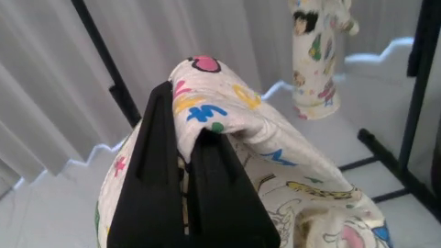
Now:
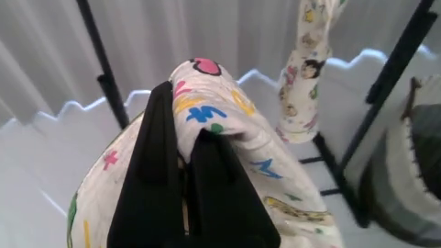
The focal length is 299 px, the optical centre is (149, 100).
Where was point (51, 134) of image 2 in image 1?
[83, 180]
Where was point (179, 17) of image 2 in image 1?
[190, 40]
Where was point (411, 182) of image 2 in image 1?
out of view
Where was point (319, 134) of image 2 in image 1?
[366, 132]
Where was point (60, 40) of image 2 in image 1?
[80, 83]
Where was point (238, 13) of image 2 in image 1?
[248, 25]
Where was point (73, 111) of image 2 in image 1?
[102, 154]
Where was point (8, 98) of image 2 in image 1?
[38, 149]
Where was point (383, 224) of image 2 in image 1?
out of view
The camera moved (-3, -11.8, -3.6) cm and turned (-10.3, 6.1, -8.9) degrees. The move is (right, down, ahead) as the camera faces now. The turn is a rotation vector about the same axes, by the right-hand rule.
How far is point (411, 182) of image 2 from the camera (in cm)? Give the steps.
In image 1: out of view, so can't triangulate
Depth: about 72.1 cm
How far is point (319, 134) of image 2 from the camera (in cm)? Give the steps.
In image 1: (366, 132)
Lens distortion: small
With the camera's turn undone = (366, 132) rotated by (10.3, -6.1, 8.9) degrees = (316, 106)
Shift in y = 106 - 134 = -28 px
Pixels from centre = 106 - 100 = 6 px
Depth = (focal length * move down - pixels from centre * move ahead) / shift = (299 * (-11.8) - 6 * (-3.6)) / (-28) = (-3528.2 - (-21.6)) / (-28) = -3506.6 / (-28) = 125.2 cm
